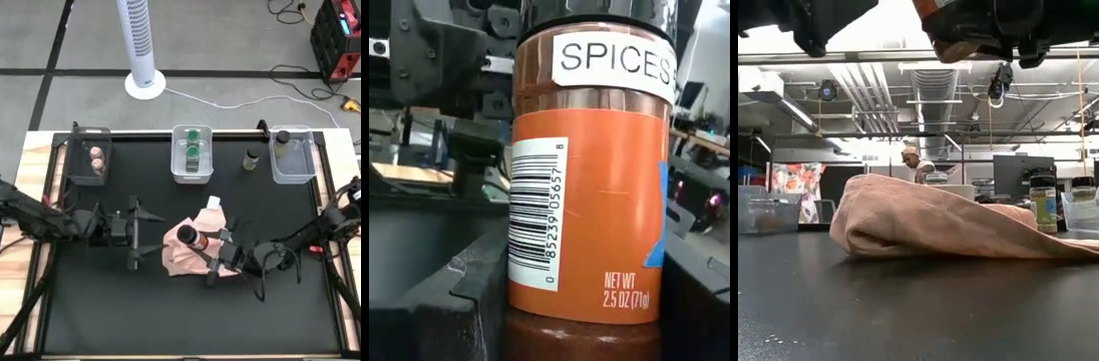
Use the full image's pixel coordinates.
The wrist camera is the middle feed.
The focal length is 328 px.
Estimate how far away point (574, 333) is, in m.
0.07
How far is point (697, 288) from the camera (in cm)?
6.6
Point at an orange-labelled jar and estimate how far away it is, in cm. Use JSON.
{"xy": [590, 172], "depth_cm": 7.6}
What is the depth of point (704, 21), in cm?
471.3
